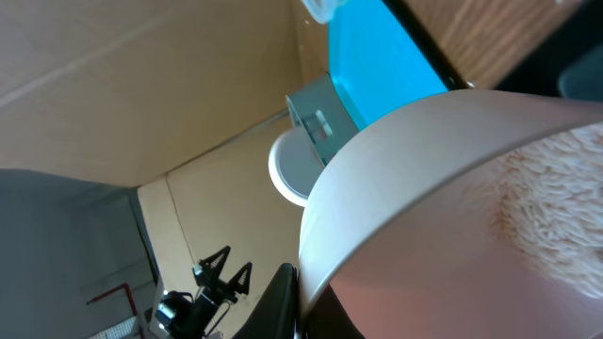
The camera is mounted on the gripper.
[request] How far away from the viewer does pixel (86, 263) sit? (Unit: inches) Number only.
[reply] 99.1
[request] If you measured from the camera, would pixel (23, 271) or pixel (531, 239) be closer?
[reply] pixel (531, 239)
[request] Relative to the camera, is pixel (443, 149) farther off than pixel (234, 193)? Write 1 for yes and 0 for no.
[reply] 0
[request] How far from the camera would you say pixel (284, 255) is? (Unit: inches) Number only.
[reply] 45.6
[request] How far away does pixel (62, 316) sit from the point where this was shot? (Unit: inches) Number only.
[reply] 84.4
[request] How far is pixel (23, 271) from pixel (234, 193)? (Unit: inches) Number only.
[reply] 73.1
